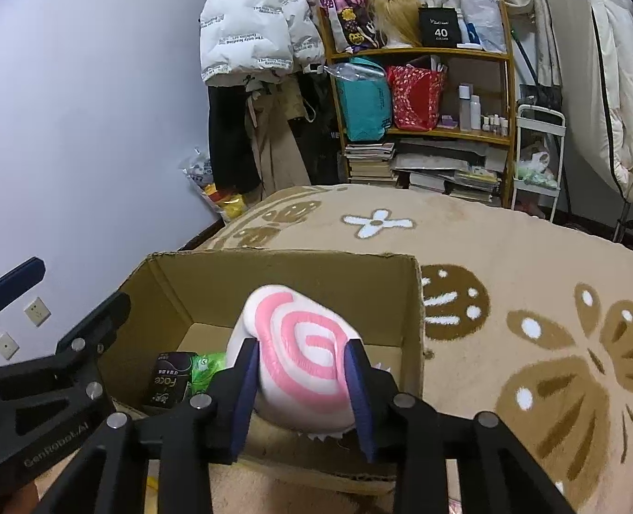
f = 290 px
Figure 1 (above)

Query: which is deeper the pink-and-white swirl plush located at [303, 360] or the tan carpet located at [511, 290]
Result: tan carpet
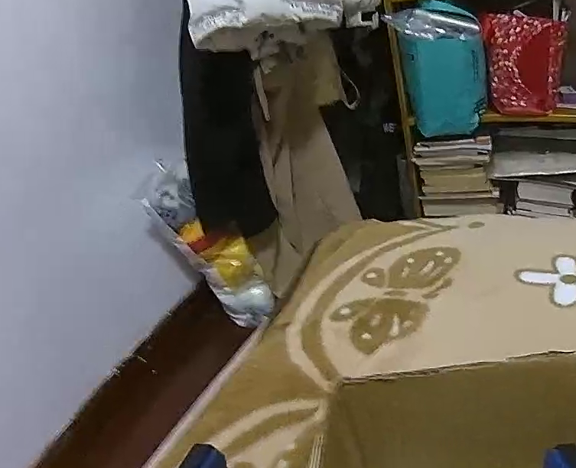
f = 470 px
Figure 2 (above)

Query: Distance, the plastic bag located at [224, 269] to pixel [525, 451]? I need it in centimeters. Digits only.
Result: 102.2
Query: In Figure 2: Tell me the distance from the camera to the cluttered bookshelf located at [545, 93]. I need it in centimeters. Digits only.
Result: 96.7
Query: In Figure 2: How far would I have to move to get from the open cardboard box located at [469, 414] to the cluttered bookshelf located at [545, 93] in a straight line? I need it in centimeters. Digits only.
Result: 99.7
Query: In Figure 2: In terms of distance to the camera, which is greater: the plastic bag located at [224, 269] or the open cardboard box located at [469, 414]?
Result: plastic bag
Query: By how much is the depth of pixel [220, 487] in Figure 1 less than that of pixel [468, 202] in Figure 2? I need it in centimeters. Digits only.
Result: 97.8
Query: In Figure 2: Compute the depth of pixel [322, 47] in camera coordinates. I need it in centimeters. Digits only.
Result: 110.9
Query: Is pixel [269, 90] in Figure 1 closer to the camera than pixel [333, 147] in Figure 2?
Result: yes
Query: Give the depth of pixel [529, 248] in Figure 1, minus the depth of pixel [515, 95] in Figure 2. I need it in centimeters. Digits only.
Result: -65.9
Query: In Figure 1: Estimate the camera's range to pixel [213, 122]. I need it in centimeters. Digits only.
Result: 97.3
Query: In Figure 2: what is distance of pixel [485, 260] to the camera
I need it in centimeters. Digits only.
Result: 48.7
